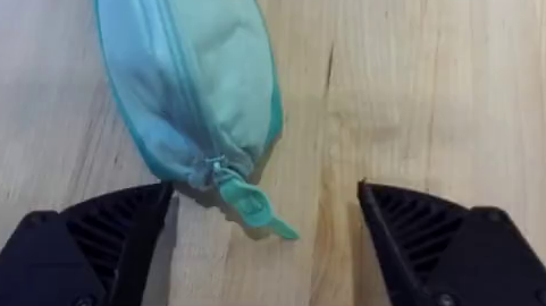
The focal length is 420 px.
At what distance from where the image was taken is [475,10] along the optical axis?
284 millimetres

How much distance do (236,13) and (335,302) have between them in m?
0.155

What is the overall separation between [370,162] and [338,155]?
1.9 centimetres

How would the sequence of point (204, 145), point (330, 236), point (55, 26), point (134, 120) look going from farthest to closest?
point (55, 26)
point (330, 236)
point (134, 120)
point (204, 145)

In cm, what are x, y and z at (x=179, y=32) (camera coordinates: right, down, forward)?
(-3.7, -4.7, 16.2)

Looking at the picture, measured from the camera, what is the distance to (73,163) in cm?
22.4

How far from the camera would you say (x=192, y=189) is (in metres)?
0.227

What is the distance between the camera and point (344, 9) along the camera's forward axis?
0.273 m

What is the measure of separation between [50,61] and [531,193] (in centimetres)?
29.3

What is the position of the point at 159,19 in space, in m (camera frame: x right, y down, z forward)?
(-0.045, -0.053, 0.163)

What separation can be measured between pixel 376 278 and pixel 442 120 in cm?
10.4

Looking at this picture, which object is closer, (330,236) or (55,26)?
(330,236)

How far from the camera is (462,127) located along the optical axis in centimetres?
25.6

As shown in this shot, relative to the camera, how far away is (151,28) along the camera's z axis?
6.42 inches

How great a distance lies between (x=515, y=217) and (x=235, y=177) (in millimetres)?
167

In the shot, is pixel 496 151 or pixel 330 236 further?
pixel 496 151

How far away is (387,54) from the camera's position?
26.6 centimetres

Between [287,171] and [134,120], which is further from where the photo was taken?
[287,171]

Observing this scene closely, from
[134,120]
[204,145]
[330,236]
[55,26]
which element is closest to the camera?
[204,145]

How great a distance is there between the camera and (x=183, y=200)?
22.4cm

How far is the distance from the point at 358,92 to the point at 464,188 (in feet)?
0.274

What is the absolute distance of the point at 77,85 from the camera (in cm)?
23.8

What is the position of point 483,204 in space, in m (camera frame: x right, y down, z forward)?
(0.120, 0.030, 0.241)
